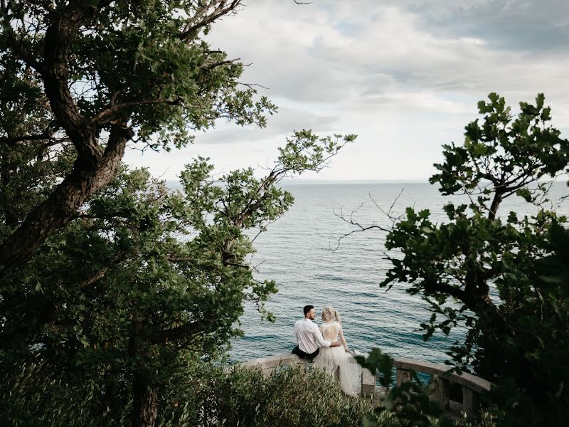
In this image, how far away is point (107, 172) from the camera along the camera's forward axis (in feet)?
21.8

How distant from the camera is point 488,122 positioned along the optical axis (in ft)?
13.6

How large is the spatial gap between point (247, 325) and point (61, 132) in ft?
89.6

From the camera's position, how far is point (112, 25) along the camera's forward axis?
268 inches

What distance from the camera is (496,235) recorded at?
11.9 ft

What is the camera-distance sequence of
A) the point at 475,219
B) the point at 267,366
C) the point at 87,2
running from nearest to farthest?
the point at 475,219 < the point at 87,2 < the point at 267,366

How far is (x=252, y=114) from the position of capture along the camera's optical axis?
9.43 m

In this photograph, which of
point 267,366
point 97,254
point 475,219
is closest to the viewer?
point 475,219

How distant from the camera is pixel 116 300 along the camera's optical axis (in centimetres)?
726

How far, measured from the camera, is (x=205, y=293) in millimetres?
6635

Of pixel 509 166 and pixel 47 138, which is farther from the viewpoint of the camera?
pixel 47 138

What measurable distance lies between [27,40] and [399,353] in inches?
1058

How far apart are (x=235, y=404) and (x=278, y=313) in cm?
2919

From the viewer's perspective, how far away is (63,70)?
5.66 meters

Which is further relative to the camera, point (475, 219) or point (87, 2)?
point (87, 2)

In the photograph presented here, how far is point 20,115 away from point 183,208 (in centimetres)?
555

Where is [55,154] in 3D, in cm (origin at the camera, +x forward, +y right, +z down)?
(1043, -554, -142)

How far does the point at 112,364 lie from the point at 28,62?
4.47 metres

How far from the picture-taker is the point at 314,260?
2343 inches

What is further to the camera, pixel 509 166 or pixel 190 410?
pixel 190 410

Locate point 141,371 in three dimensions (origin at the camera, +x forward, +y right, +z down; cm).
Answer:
(637, -212, 233)

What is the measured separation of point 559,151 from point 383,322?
3342 centimetres

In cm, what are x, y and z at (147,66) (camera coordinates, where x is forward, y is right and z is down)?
(592, -189, -202)
